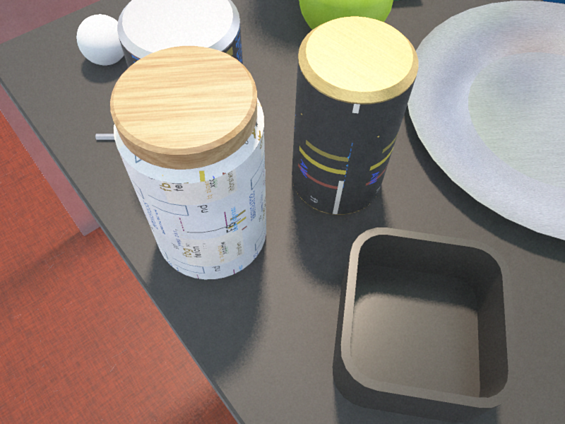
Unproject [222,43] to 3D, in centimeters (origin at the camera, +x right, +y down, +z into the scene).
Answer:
(-3.5, -9.8, 30.3)

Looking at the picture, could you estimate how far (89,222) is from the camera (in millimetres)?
1264

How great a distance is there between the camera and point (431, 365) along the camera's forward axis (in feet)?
1.03

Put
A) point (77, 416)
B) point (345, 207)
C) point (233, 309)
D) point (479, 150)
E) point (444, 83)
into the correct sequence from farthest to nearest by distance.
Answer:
point (77, 416), point (444, 83), point (479, 150), point (345, 207), point (233, 309)

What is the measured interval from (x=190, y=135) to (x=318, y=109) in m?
0.08

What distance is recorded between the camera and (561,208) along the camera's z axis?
0.36 metres

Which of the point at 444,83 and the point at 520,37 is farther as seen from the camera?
the point at 520,37

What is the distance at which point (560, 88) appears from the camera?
432 millimetres

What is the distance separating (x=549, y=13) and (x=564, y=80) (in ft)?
0.24

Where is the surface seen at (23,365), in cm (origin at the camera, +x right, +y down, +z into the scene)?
(-56.2, 33.3, 112.5)

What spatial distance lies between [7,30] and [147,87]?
27.70 inches

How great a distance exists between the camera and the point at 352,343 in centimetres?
32.0

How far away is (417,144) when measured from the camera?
404 millimetres

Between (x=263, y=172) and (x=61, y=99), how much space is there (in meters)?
0.23

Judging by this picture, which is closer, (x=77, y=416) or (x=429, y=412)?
(x=429, y=412)

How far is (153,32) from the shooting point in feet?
1.00

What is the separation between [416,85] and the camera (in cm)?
41.5

